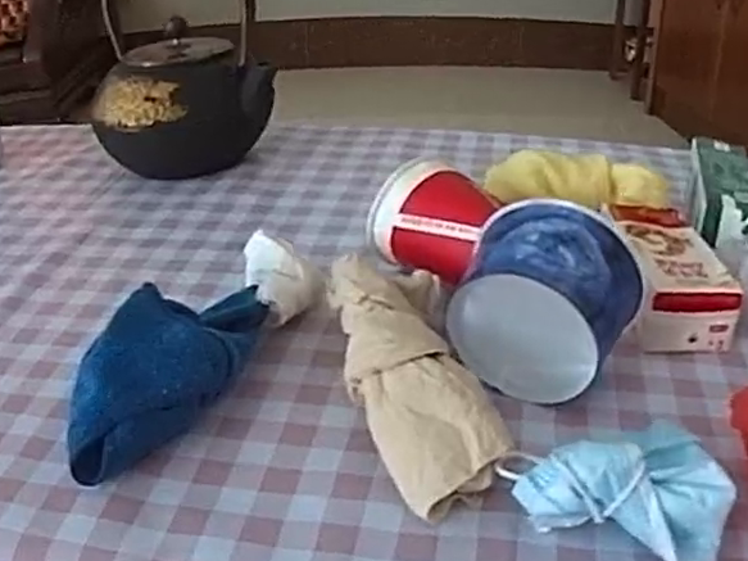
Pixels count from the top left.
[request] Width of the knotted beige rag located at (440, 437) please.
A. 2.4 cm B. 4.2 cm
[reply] B. 4.2 cm
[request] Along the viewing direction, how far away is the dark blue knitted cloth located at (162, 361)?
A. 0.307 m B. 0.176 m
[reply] A. 0.307 m
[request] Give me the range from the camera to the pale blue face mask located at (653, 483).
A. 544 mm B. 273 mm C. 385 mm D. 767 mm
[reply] B. 273 mm
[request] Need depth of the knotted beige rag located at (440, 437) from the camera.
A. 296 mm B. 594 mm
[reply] A. 296 mm
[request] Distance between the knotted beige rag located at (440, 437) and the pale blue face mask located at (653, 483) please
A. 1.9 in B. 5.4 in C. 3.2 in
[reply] C. 3.2 in
